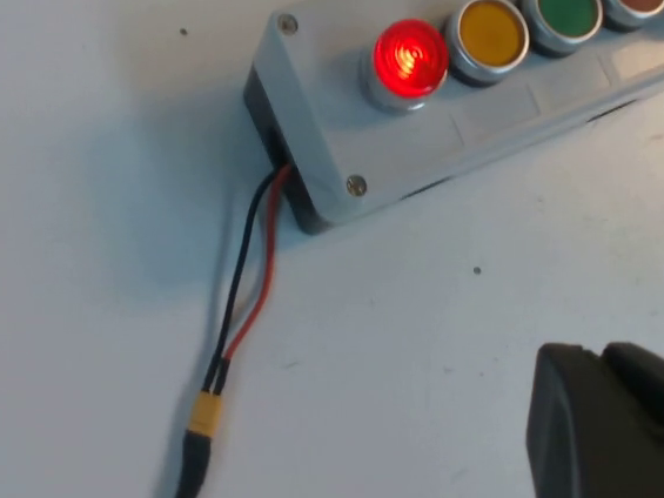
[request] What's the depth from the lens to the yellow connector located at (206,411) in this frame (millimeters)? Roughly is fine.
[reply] Approx. 272 millimetres.
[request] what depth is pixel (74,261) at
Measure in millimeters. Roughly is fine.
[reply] Approx. 277 millimetres.
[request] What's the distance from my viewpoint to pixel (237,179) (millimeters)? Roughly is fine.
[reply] Approx. 299 millimetres.
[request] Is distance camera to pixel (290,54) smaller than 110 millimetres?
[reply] No.
